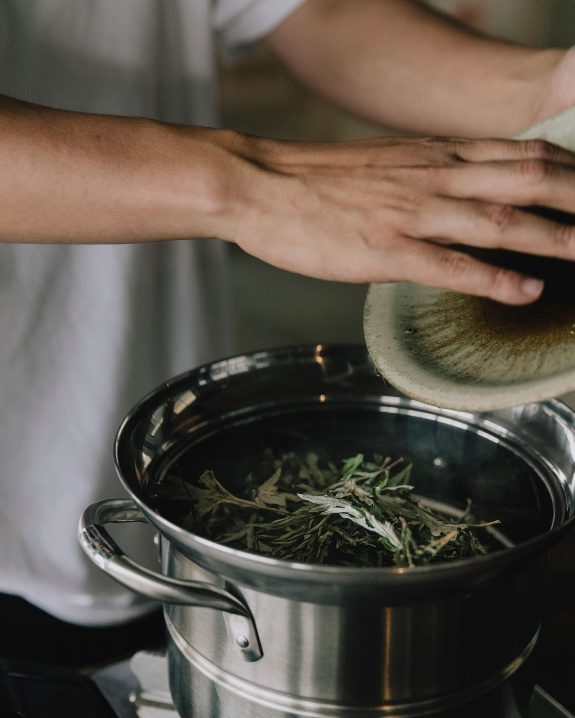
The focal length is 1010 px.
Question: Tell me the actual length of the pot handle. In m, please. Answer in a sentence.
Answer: The actual length of the pot handle is close to 0.110 m.

